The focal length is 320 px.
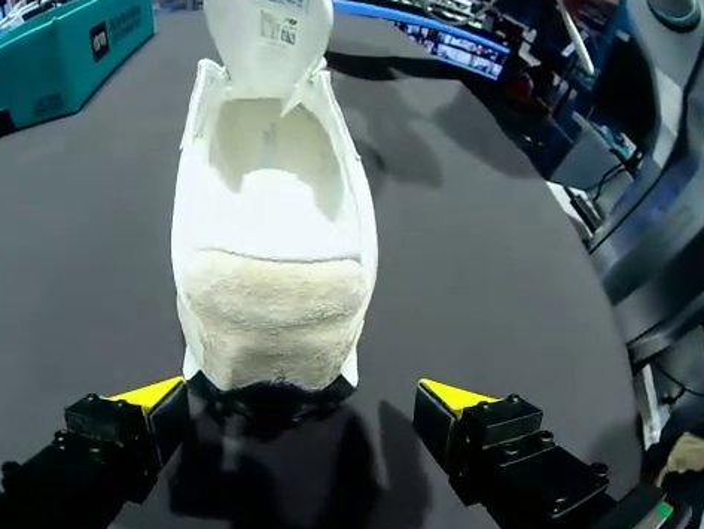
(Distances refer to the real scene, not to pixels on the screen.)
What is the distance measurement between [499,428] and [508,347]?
159mm

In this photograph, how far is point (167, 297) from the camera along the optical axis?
0.167 m

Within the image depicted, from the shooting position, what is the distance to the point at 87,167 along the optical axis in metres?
0.206

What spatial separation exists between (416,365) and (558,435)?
135 millimetres

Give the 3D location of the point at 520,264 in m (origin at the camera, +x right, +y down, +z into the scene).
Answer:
(0.150, -0.001, 0.252)

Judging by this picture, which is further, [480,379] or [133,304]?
[480,379]

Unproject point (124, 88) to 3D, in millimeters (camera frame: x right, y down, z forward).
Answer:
(-298, -243, 292)

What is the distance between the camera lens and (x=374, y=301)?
199 millimetres

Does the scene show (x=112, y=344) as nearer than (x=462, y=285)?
Yes

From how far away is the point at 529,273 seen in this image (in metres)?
0.249

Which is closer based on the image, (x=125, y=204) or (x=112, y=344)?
(x=112, y=344)

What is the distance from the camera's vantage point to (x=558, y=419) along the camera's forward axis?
17.8 centimetres

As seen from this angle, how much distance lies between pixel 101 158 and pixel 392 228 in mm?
275

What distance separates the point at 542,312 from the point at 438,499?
0.559ft

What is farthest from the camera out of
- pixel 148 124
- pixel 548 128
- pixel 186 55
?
pixel 548 128

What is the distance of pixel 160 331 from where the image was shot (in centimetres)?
15.4

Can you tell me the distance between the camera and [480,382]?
183 mm

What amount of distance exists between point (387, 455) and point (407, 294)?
10.3 centimetres

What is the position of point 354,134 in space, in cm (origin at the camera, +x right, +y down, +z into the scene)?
(0.5, -13.1, 30.1)

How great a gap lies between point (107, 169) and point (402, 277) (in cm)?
26.9

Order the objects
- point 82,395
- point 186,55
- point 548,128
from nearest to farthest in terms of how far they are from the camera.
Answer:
point 82,395 → point 186,55 → point 548,128

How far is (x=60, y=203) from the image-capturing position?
0.588 ft

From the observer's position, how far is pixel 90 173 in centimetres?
20.3
